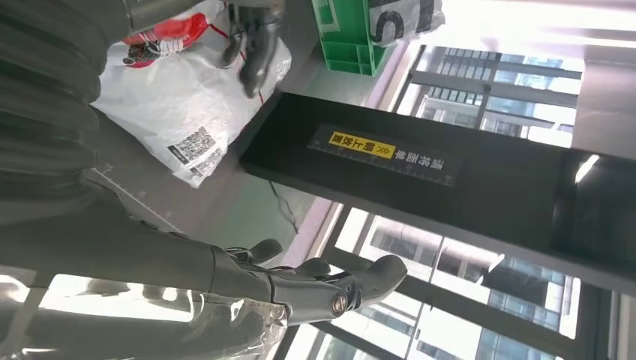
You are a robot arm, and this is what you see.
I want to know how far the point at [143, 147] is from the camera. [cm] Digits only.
33.9
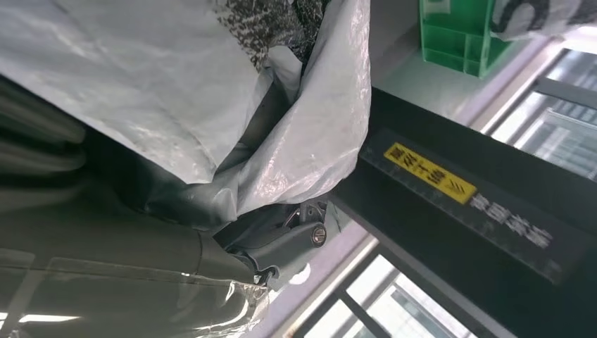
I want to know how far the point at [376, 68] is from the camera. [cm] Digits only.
44.7
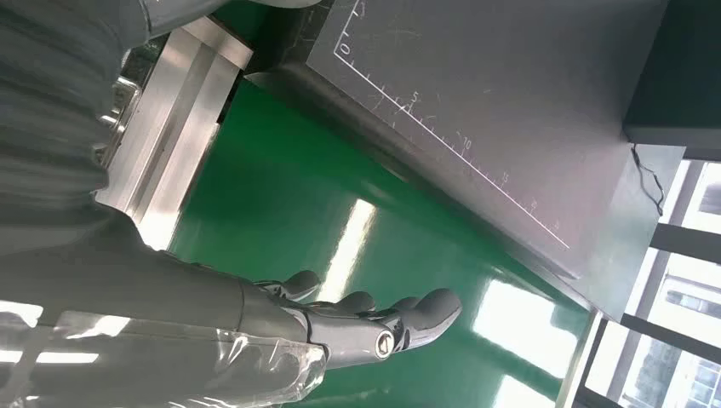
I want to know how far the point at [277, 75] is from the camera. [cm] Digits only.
15.8
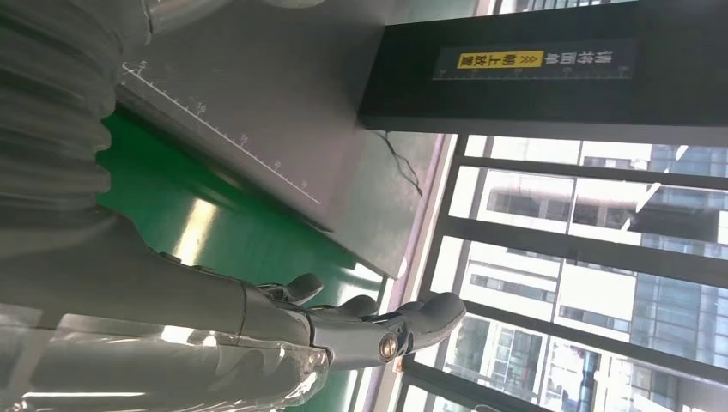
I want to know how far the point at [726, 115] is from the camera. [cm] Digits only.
31.4
